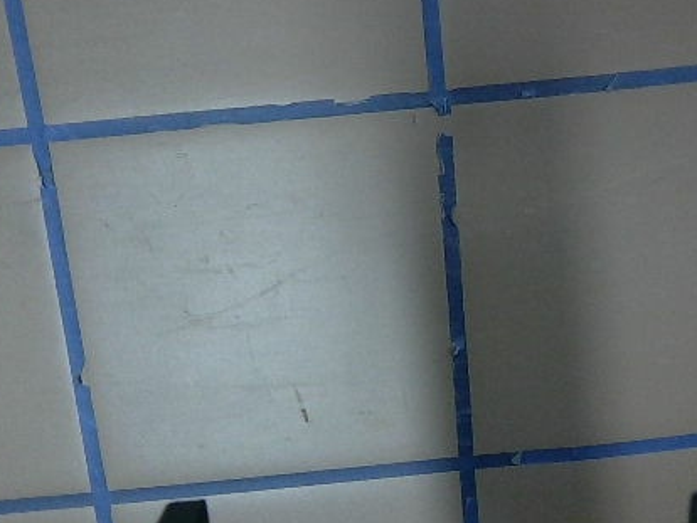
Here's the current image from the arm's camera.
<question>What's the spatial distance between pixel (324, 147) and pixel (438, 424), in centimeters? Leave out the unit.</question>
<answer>19.6</answer>
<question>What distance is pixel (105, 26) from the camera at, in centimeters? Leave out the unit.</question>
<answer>45.7</answer>
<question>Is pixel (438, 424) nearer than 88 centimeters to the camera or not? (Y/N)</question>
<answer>Y</answer>
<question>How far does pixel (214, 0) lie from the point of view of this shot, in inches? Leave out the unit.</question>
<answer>17.8</answer>
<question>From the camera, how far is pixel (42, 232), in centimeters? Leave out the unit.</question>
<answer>48.7</answer>
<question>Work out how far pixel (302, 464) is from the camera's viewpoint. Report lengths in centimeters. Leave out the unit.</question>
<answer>52.2</answer>
